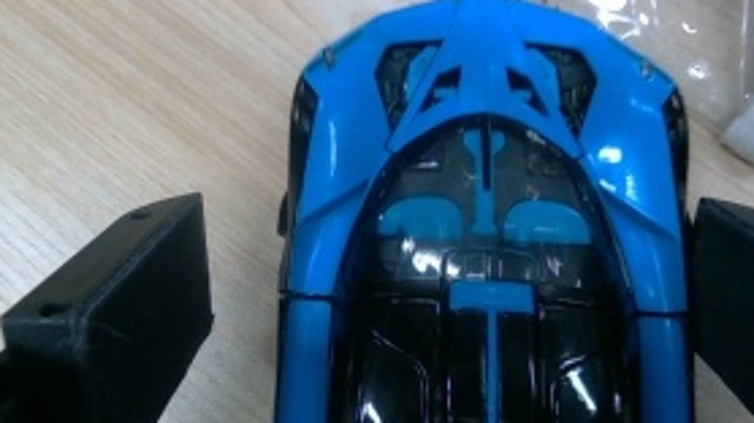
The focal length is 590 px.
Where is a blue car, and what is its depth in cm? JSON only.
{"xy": [486, 356], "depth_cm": 7.2}
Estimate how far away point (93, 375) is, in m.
0.063
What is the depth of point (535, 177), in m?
0.097
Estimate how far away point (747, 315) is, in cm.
7.8
